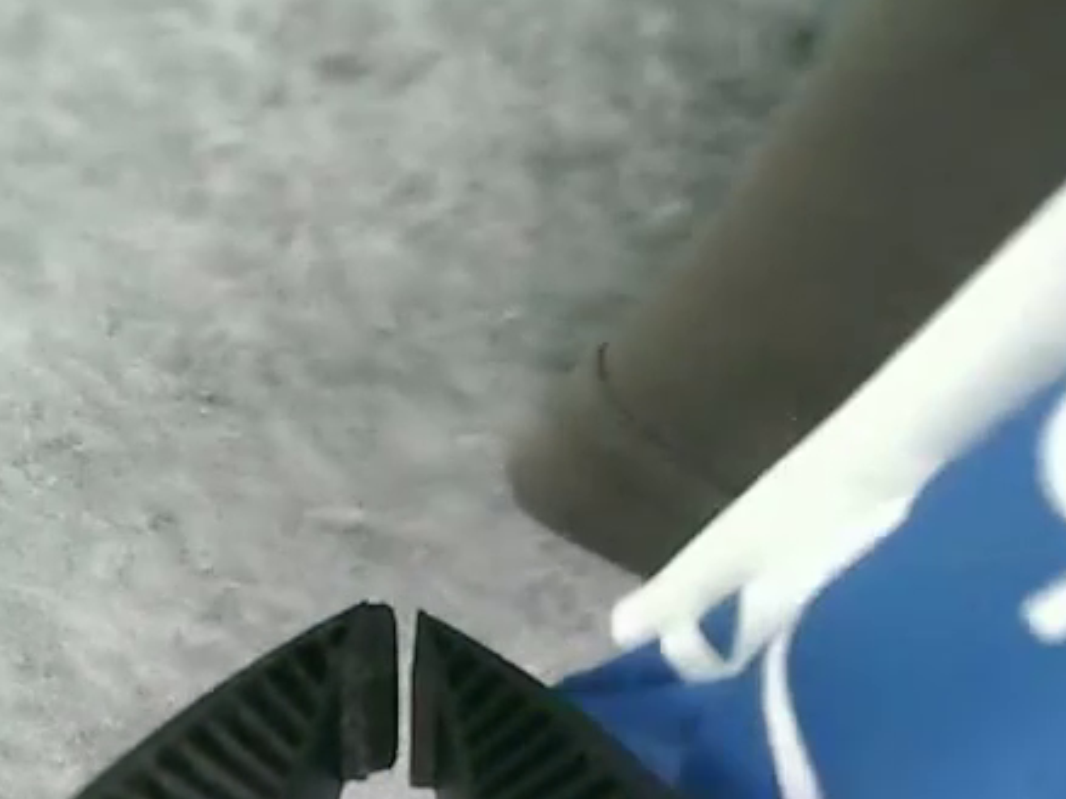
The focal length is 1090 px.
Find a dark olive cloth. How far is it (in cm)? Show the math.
Pixel: (882, 241)
Edge pixels: (788, 113), (965, 278)
Apparent size = √((965 − 788)² + (278 − 113)²) = 242 px
Physical size ≈ 2.1 cm
Depth = focal length × physical size ÷ apparent size = 1090 × 2.1 ÷ 242 = 9.5 cm
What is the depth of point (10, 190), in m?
0.131
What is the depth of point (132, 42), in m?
0.117
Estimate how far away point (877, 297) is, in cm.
9.1
